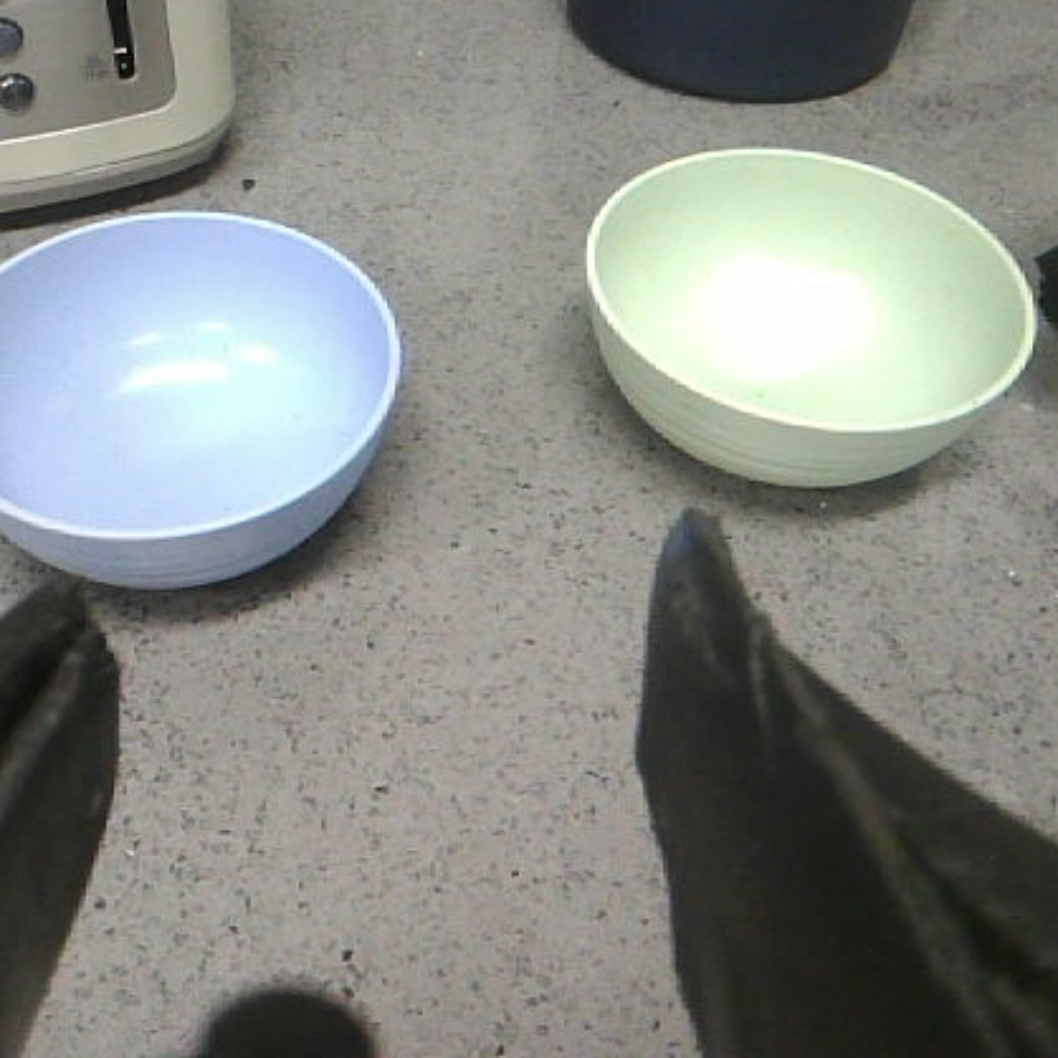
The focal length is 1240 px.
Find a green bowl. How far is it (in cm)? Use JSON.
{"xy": [811, 317], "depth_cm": 44.0}
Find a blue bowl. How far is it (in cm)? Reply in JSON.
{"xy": [158, 393], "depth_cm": 40.3}
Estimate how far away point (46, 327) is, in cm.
39.0
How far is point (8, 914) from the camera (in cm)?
8.8
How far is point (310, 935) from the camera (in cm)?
29.5
